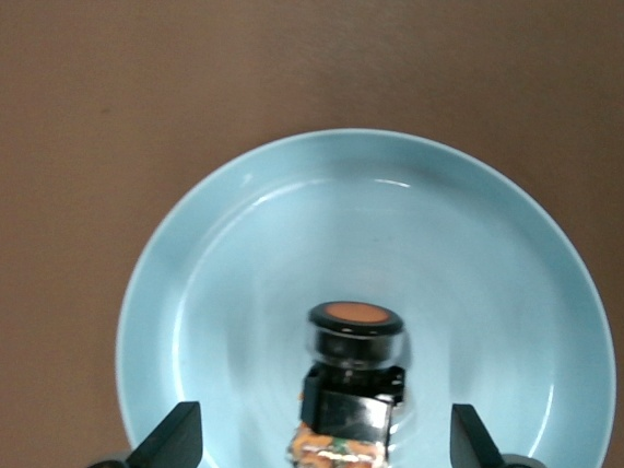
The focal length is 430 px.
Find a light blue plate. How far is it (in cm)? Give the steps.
Location: (397, 221)
Endpoints: (119, 327), (608, 327)
Span in pixels = 608 - 119 = 489 px
Physical span ≈ 18.1 cm
Depth = focal length · physical span / span in pixels = 430 · 18.1 / 489 = 15.9 cm
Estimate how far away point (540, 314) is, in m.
0.159
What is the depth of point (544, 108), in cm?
15.9
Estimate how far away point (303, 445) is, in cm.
14.9
